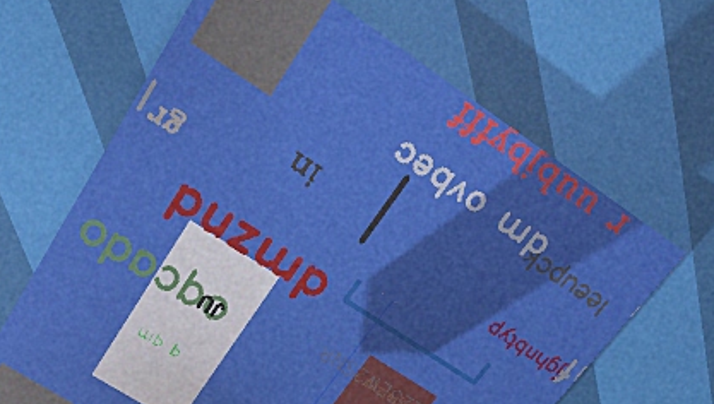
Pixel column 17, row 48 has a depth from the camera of sixteen centimetres.
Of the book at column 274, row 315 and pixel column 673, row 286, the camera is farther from pixel column 673, row 286.
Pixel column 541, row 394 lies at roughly nineteen centimetres from the camera.
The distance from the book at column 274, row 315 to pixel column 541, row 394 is eight centimetres.
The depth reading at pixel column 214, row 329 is seventeen centimetres.
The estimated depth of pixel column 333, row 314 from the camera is eighteen centimetres.
